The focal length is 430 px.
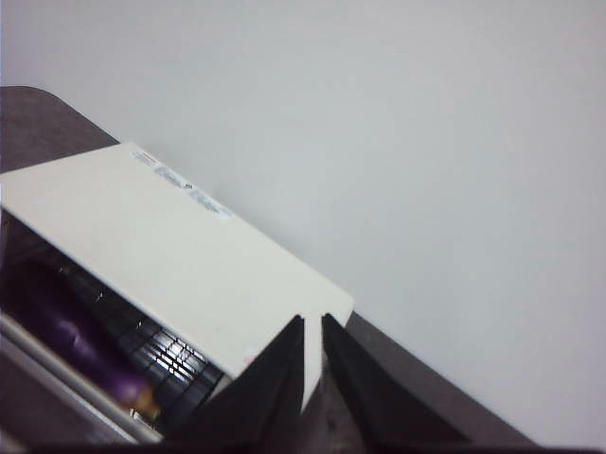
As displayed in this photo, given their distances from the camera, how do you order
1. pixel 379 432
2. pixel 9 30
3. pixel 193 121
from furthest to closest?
pixel 9 30 > pixel 193 121 > pixel 379 432

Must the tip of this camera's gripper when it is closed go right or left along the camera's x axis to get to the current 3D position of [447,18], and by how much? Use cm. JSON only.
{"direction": "right", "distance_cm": 19.1}

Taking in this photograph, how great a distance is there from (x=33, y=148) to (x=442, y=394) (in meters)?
0.85

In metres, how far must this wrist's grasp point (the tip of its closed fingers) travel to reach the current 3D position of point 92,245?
0.33

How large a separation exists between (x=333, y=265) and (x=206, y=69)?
16.79 inches

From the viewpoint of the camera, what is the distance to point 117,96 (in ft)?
2.80

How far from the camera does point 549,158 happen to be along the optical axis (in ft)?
2.02

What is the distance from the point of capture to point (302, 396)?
0.369 feet

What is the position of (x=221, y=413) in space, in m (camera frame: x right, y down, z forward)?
(-0.015, 0.032, 0.073)

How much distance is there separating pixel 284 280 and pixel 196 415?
41.1 centimetres

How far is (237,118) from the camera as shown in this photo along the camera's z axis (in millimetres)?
780

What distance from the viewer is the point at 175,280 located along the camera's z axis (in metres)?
0.40

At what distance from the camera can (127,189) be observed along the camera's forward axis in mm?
469

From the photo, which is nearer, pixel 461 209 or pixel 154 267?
pixel 154 267

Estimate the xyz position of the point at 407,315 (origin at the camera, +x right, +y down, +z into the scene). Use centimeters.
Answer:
(18.2, 16.8, 80.0)

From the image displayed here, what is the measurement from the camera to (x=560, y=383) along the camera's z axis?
73.8 cm

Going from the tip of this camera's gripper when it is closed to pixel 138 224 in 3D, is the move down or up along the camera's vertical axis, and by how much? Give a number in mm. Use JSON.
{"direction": "up", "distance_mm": 31}

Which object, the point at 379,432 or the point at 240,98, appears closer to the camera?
the point at 379,432

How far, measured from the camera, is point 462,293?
2.447ft

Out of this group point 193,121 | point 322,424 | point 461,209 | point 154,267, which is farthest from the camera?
point 193,121

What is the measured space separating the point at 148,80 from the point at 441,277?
0.66 metres

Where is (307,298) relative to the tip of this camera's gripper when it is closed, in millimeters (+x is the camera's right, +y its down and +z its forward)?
(-5, 52, 354)

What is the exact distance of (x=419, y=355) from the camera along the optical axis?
0.82 metres

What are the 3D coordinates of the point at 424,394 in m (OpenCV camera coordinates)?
(0.202, 0.300, 0.759)

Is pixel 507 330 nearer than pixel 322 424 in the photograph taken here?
No

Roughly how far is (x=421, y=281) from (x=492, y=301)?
0.12 metres

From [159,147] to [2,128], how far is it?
26.1cm
